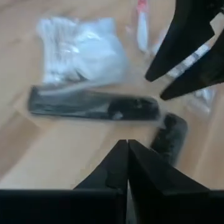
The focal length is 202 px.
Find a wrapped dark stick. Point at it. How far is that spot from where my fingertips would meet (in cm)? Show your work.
Where the fingertips would meet: at (130, 149), depth ≈ 11.0 cm
Wrapped dark stick: at (91, 106), depth ≈ 18.9 cm
Forward = object depth − fingertip depth = 18.9 − 11.0 = 7.9 cm
Right of the fingertips ≈ -2.9 cm
Down from the fingertips ≈ -2.6 cm
Total distance = √(forward² + right² + down²) = √(7.9² + (-2.9)² + (-2.6)²) = 8.8 cm
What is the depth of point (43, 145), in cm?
16.2
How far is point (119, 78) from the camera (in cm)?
20.4
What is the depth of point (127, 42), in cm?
24.3
